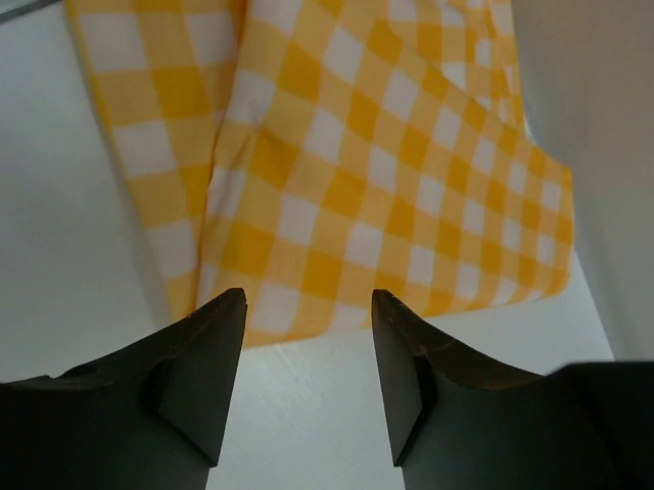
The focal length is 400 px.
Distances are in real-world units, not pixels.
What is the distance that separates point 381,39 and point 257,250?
0.151 m

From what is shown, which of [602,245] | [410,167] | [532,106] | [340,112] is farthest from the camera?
[602,245]

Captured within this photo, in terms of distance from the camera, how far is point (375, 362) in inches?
11.56

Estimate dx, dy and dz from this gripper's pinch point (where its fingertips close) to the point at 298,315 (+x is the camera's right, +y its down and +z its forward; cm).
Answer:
(-1.2, 2.1, 7.8)

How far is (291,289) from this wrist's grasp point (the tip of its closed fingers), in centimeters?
7.6

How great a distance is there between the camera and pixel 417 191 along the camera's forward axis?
28.1 centimetres

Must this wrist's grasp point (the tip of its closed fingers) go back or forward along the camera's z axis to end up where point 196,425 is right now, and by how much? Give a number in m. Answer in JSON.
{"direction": "back", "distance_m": 0.056}

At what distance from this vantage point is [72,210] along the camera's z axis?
0.192 meters

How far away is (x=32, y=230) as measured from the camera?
0.184 metres

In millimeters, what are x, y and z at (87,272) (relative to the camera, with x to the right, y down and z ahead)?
(-120, 11, 196)

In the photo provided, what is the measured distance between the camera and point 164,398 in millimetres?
74

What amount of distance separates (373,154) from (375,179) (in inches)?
0.61

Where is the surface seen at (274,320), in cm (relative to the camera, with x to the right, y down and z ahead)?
(-3.0, 3.8, 21.9)

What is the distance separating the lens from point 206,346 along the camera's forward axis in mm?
101

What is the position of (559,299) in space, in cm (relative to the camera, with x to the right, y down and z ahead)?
(24.2, 5.1, 41.8)

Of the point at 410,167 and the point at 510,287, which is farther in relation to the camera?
the point at 510,287

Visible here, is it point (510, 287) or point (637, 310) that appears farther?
point (637, 310)

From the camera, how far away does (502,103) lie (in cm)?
33.9

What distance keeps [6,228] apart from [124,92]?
82 millimetres

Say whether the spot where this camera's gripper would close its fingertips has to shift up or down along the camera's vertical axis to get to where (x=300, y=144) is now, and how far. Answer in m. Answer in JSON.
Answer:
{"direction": "up", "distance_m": 0.075}

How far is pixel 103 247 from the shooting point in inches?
7.87

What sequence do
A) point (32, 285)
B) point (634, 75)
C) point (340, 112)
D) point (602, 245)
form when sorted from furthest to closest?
point (602, 245) → point (634, 75) → point (340, 112) → point (32, 285)

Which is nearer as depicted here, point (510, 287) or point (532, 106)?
point (510, 287)

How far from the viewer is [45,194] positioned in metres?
0.187

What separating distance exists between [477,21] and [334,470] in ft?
1.187

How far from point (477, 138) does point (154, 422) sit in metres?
0.300

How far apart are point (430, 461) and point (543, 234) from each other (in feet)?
1.106
